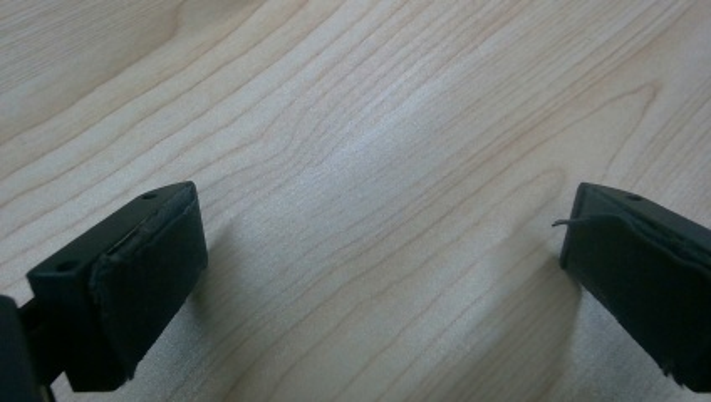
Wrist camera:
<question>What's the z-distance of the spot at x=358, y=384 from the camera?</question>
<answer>Approx. 85 millimeters</answer>
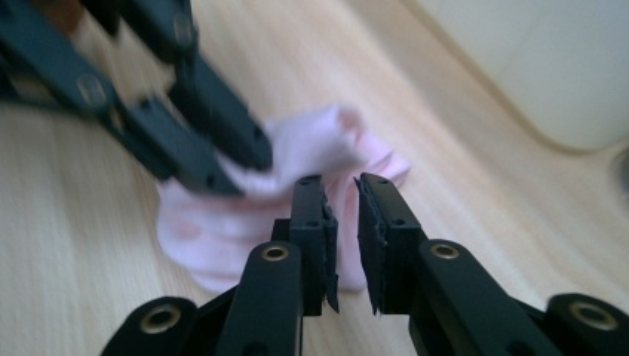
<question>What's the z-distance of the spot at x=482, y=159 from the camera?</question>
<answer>Approx. 158 millimeters</answer>
